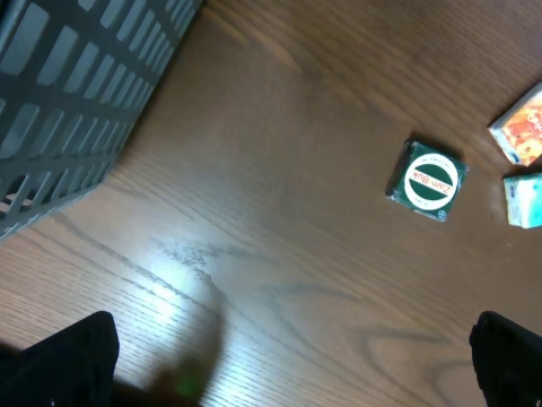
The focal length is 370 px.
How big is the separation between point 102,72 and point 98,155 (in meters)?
0.101

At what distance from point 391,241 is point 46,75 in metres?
0.332

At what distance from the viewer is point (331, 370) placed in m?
0.403

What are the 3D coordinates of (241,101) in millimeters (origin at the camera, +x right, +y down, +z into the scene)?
(-29, -101, 366)

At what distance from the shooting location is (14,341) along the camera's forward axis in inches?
15.33

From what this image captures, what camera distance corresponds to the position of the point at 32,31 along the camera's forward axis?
0.454ft

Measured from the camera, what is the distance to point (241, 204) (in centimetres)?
37.8

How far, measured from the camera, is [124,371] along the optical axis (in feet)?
1.300

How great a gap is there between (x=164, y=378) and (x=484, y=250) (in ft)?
1.237

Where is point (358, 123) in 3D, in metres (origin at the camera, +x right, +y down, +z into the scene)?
(0.090, -0.081, 0.371)

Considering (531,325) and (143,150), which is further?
(531,325)

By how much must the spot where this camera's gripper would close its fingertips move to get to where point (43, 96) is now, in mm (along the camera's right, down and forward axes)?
(-107, -82, 76)

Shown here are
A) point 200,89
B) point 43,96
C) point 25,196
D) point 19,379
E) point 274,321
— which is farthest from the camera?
point 274,321

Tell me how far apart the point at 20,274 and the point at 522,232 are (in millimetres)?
533

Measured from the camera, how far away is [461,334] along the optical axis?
403mm

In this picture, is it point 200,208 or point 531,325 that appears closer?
point 200,208

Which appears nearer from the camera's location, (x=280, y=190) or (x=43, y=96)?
(x=43, y=96)

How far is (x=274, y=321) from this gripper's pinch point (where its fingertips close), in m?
0.313

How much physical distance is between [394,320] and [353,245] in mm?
98

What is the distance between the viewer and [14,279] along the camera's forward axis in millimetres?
382

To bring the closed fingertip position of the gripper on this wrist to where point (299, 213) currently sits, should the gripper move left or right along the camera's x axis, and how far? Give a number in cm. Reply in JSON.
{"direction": "right", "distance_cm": 2.6}

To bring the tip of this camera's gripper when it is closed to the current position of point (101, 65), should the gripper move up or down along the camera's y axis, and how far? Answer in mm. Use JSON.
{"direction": "up", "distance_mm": 111}

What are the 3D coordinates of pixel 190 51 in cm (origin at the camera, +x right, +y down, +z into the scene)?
(-7.7, -14.7, 35.9)

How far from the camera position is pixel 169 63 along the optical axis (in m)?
0.360

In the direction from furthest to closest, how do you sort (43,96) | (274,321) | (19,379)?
(274,321) → (43,96) → (19,379)

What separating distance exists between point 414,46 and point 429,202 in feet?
0.521

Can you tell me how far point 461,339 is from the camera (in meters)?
0.404
